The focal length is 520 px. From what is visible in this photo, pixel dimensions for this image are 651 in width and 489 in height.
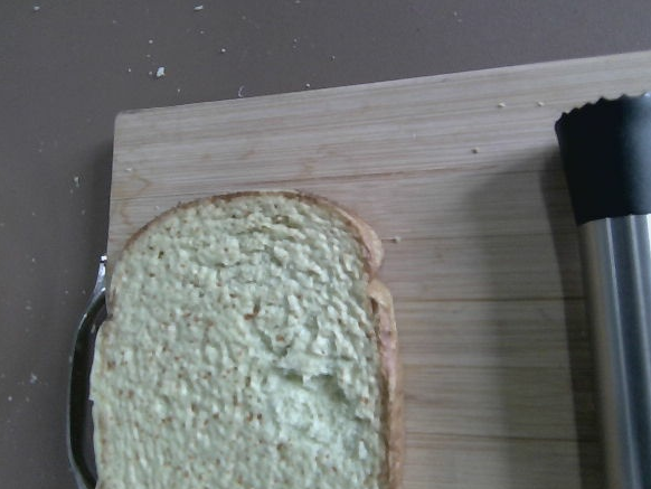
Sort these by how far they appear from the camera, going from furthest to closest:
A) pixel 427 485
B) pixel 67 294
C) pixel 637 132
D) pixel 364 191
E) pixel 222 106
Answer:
1. pixel 67 294
2. pixel 222 106
3. pixel 364 191
4. pixel 427 485
5. pixel 637 132

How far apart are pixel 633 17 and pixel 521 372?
14.5cm

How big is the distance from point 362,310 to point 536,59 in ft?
0.412

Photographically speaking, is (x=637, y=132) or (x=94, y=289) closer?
(x=637, y=132)

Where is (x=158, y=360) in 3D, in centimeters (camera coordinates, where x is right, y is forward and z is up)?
(-6.0, 18.5, -4.2)

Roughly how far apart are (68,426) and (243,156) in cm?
13.9

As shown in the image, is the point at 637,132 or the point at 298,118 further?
the point at 298,118

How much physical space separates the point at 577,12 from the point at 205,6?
16.7 cm

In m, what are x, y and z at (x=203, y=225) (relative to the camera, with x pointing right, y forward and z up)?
(-0.045, 0.190, 0.007)

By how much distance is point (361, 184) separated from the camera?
0.200 m

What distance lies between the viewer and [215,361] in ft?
0.594

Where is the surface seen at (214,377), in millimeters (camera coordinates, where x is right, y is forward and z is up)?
(-39, 180, -46)

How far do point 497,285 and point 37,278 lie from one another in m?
0.209

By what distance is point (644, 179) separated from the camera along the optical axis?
0.150 meters

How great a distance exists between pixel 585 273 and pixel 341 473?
0.099 meters

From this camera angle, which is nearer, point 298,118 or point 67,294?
point 298,118

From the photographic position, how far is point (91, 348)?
9.09 inches

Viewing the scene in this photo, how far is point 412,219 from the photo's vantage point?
19.3 cm

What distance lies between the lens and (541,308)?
17.7 centimetres

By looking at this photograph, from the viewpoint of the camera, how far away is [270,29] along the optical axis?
23.9 cm

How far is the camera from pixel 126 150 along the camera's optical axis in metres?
0.226

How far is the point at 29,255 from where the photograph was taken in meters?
0.250

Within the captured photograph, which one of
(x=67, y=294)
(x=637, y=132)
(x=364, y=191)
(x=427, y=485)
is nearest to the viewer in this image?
(x=637, y=132)
